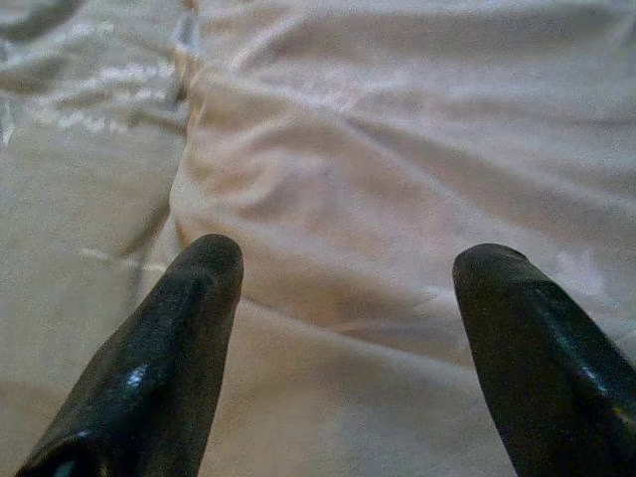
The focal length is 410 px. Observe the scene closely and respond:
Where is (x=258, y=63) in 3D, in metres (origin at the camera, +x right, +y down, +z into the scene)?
(-0.034, -0.095, 0.215)

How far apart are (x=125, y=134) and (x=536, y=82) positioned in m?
0.272

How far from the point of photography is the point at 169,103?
0.302 metres

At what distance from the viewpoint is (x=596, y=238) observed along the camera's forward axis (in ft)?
0.617

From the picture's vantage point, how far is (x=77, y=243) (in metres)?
0.249

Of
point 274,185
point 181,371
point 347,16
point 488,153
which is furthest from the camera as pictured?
point 347,16

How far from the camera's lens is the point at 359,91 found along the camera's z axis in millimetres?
210

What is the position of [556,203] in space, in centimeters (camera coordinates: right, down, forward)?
(11.4, -1.7, 19.4)

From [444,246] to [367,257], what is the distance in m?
0.036

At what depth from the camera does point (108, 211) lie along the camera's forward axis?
0.261 meters

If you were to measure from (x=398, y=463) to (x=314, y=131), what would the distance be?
14.5 centimetres

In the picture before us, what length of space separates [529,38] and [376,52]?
0.334ft

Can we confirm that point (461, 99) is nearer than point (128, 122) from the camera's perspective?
Yes

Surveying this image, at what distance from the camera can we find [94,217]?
0.846 ft

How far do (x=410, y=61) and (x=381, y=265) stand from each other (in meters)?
0.130

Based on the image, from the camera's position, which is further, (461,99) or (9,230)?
(9,230)

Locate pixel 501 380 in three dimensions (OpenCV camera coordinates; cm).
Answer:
(3.6, 2.8, 7.9)

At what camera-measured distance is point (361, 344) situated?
15.3 cm

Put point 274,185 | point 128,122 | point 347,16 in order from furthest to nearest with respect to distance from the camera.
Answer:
point 128,122 → point 347,16 → point 274,185

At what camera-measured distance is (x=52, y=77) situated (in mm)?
291

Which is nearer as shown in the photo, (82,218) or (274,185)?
(274,185)

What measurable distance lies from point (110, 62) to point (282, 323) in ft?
0.888

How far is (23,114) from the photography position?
10.84 inches
